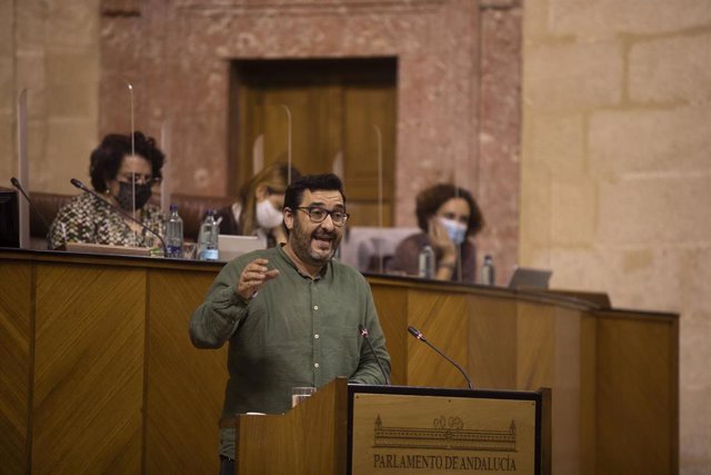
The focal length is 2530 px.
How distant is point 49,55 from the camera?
55.8 ft

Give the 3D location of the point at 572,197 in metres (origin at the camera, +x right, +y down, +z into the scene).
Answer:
(1.40, -0.26, 16.38)

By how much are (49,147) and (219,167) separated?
4.44 metres

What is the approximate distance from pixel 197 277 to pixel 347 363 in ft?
5.39

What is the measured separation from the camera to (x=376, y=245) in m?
14.0

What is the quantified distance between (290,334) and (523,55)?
9387 millimetres

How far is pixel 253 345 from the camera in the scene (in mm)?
7523

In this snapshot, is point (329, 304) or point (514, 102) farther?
point (514, 102)

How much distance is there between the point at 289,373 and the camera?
7.50 metres

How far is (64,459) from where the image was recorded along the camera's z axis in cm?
861

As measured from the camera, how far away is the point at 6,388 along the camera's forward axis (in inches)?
337

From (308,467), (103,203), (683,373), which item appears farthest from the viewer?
(683,373)

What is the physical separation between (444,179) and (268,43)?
5.25 ft

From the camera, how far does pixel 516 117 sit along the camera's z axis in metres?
16.7

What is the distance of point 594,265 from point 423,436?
938 centimetres

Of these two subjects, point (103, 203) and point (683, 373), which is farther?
point (683, 373)

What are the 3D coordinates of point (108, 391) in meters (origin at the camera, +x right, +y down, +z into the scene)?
(-0.86, 0.53, 8.79)

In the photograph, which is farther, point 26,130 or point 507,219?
point 507,219

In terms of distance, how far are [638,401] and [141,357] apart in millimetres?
4443

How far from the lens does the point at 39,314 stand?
871 cm

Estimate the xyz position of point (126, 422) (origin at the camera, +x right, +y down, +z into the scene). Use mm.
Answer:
(-797, 641, 8795)

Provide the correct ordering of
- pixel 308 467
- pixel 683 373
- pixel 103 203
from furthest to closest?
pixel 683 373 → pixel 103 203 → pixel 308 467

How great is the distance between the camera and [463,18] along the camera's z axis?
1684 centimetres
